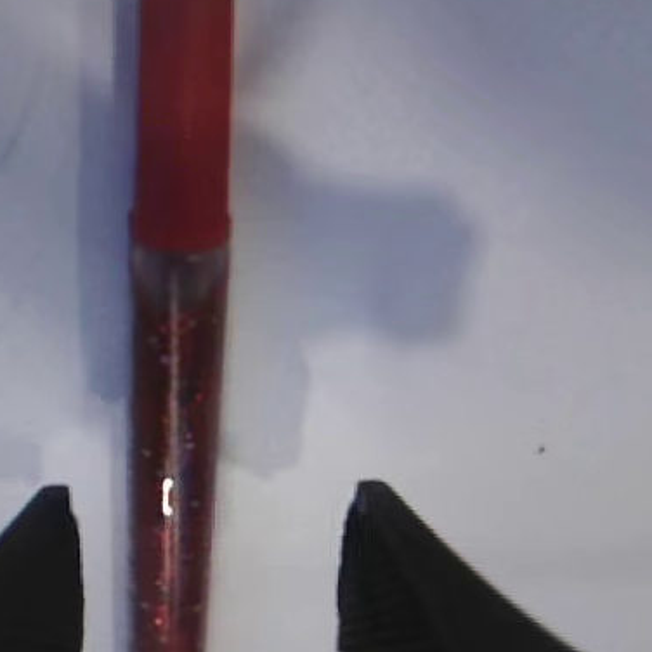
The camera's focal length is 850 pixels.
Prompt: How much should the claw move across and up or down to aim at the red glue pen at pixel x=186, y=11? Answer in centimeters. A rough figure will do. Use signs: + is left and down.
Response: [0, -7]

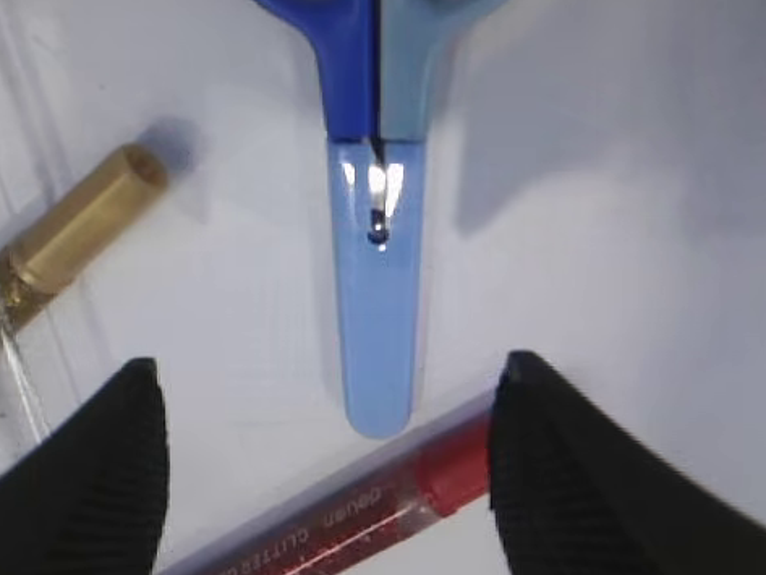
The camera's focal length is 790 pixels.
Prompt: How much should the claw move across and up or down to aim at the red pen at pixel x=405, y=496? Answer in centimeters. A rough figure will do. Positive means left and down.
Response: [-2, 5]

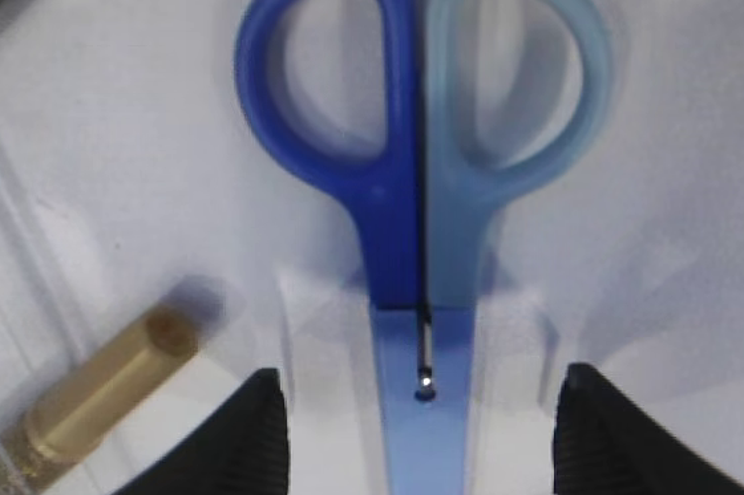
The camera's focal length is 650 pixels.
Prompt: How much should the claw move across and up or down to aim at the gold glue pen? Answer in centimeters. A rough figure will do. Count left and down as positive.
Response: [6, 0]

